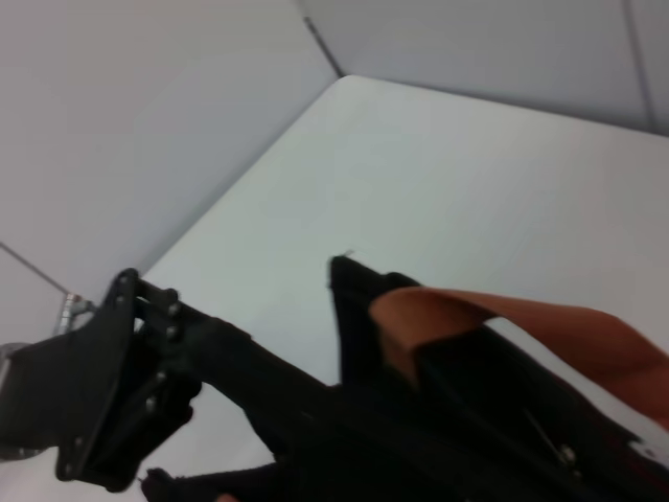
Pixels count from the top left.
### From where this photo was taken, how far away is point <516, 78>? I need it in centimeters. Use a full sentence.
The estimated depth of point <516, 78> from the camera is 56.1 centimetres.

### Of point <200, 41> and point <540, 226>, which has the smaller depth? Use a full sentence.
In this photo, of point <200, 41> and point <540, 226>, the one closer to the camera is point <540, 226>.

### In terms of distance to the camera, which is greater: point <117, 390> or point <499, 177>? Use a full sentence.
Comparing point <117, 390> with point <499, 177>, the object at greater depth is point <499, 177>.

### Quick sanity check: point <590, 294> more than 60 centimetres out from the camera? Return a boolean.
False

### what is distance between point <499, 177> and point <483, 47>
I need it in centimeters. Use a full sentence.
Measured in 3D, the distance from point <499, 177> to point <483, 47> is 12.5 centimetres.

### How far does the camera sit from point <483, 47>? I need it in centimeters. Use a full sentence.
The camera sees point <483, 47> at a depth of 56.2 centimetres.

